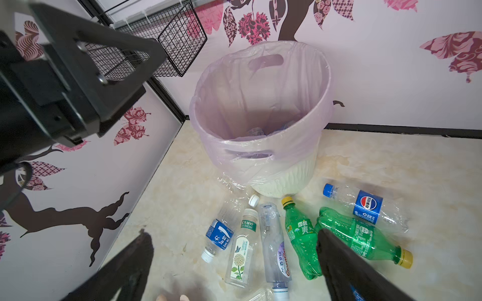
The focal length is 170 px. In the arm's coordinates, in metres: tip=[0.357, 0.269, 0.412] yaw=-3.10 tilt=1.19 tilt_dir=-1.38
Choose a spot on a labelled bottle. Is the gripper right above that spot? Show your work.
Labelled bottle: pixel (277, 269)
Going straight down, the gripper lands at: (294, 280)
Gap right in the image ≈ -0.027 m
Gap up in the image ≈ 0.016 m
Image right, in the arm's axes = (cos(yaw), sin(yaw)) = (cos(-3.10), sin(-3.10)) = (-0.999, -0.042)
Image up, in the arm's axes = (-sin(yaw), cos(yaw)) = (0.042, -0.999)
Move = gap right × image right + gap up × image up = -0.027 × (-0.999, -0.042) + 0.016 × (0.042, -0.999) = (0.028, -0.015) m
Goal = tip + move = (0.357, 0.269) + (0.028, -0.015) = (0.385, 0.254) m
Distance to move = √(0.028² + (-0.015)²) = 0.032 m
Lined up (within 0.02 m)? 0.032 ≥ 0.02, so no
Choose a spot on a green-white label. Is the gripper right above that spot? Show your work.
Green-white label: pixel (364, 230)
Going straight down, the gripper lands at: (294, 280)
Gap right in the image ≈ 0.156 m
Gap up in the image ≈ 0.067 m
Image right, in the arm's axes = (cos(yaw), sin(yaw)) = (cos(-3.10), sin(-3.10)) = (-0.999, -0.042)
Image up, in the arm's axes = (-sin(yaw), cos(yaw)) = (0.042, -0.999)
Move = gap right × image right + gap up × image up = 0.156 × (-0.999, -0.042) + 0.067 × (0.042, -0.999) = (-0.153, -0.073) m
Goal = tip + move = (0.357, 0.269) + (-0.153, -0.073) = (0.204, 0.196) m
Distance to move = √((-0.153)² + (-0.073)²) = 0.170 m
Lined up (within 0.02 m)? 0.170 ≥ 0.02, so no
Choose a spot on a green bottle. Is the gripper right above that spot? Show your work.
Green bottle: pixel (302, 234)
Going straight down, the gripper lands at: (294, 280)
Gap right in the image ≈ 0.038 m
Gap up in the image ≈ 0.070 m
Image right, in the arm's axes = (cos(yaw), sin(yaw)) = (cos(-3.10), sin(-3.10)) = (-0.999, -0.042)
Image up, in the arm's axes = (-sin(yaw), cos(yaw)) = (0.042, -0.999)
Move = gap right × image right + gap up × image up = 0.038 × (-0.999, -0.042) + 0.070 × (0.042, -0.999) = (-0.035, -0.072) m
Goal = tip + move = (0.357, 0.269) + (-0.035, -0.072) = (0.322, 0.197) m
Distance to move = √((-0.035)² + (-0.072)²) = 0.080 m
Lined up (within 0.02 m)? 0.080 ≥ 0.02, so no
